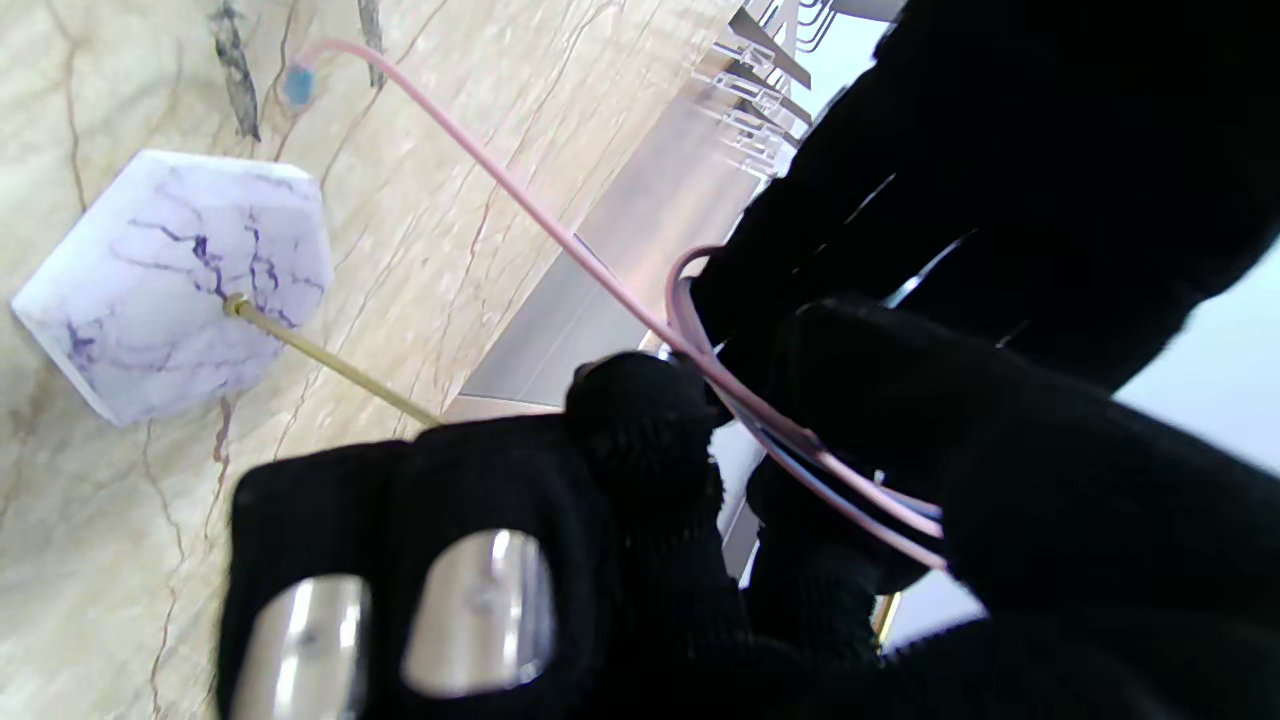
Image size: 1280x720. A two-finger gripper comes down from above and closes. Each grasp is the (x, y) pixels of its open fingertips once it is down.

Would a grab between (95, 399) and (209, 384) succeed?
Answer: No

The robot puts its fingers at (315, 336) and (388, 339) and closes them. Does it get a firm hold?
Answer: Yes

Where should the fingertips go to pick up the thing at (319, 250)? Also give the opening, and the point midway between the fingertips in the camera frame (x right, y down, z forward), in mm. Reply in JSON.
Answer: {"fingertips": [[308, 395], [359, 329]], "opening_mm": 26, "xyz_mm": [-99, 1, 176]}

